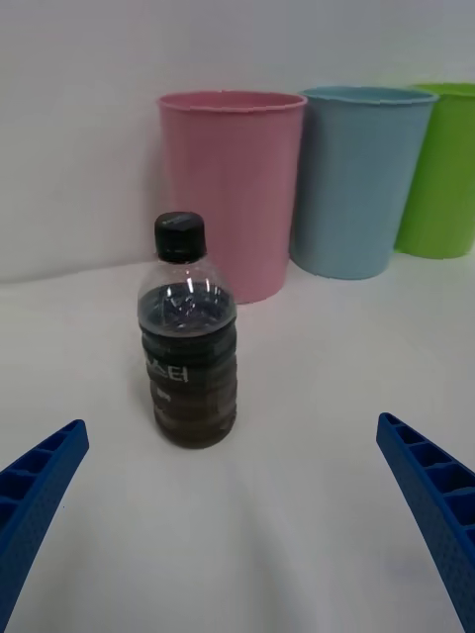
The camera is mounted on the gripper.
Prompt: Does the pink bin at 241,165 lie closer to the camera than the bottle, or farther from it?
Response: farther

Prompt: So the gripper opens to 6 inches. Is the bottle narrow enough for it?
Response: yes

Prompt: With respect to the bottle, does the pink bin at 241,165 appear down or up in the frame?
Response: up

